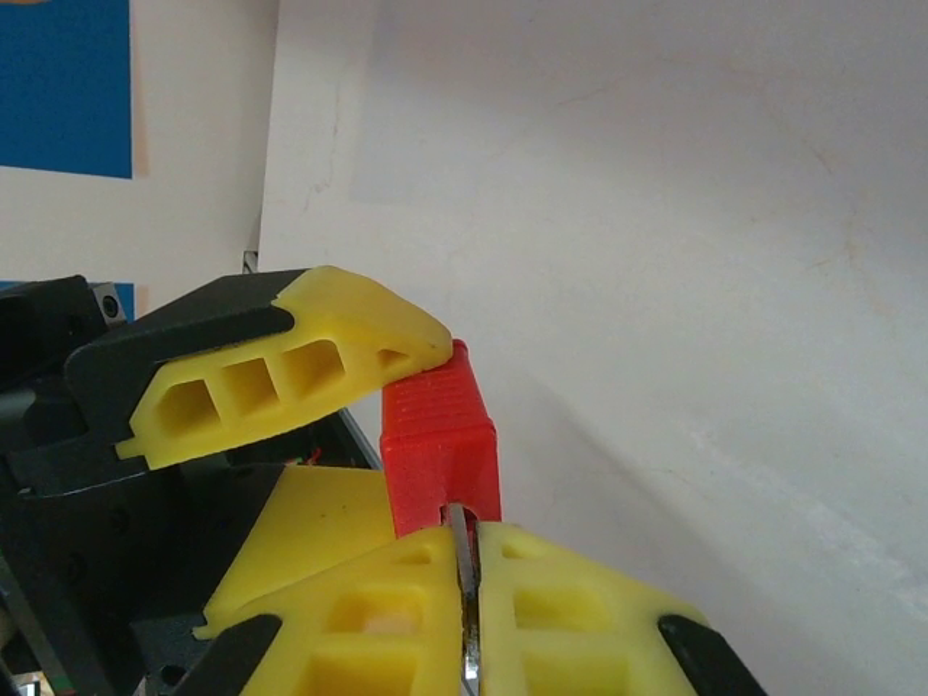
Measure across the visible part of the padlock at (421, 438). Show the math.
True size: about 1.9 cm
Opposite edges: (381, 445), (494, 427)
Size in the image = sqrt((494 - 381)^2 + (445 - 427)^2) = 114 px
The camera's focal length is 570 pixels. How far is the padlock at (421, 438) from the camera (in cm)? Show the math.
Distance = focal length * true size / size in the image = 570 * 1.9 / 114 = 9.5 cm
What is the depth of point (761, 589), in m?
0.171
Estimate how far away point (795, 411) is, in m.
0.161
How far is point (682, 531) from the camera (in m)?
0.194
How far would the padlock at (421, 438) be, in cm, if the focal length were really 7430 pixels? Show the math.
Distance = focal length * true size / size in the image = 7430 * 1.9 / 114 = 123.8 cm
